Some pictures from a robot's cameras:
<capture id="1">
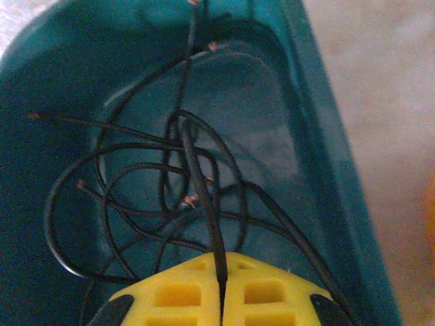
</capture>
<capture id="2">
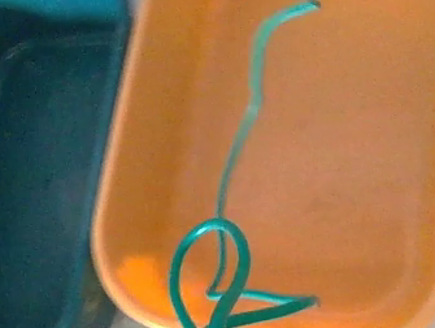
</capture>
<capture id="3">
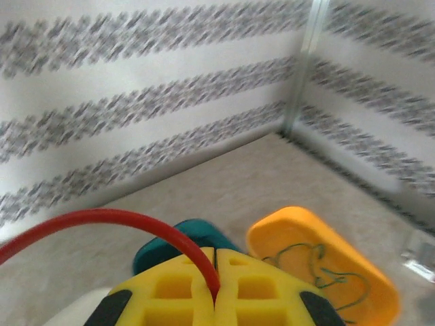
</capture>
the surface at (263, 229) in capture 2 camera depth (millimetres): 283
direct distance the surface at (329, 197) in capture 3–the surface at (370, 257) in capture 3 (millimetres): 165
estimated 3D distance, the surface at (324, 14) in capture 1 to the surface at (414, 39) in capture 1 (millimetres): 45
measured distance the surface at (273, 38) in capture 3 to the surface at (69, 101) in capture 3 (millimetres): 487
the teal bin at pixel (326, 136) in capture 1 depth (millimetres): 75
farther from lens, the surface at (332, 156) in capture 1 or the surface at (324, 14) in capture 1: surface at (324, 14) in capture 1
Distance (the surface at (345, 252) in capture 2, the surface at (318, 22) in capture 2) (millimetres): 139
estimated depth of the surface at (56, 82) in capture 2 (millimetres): 368
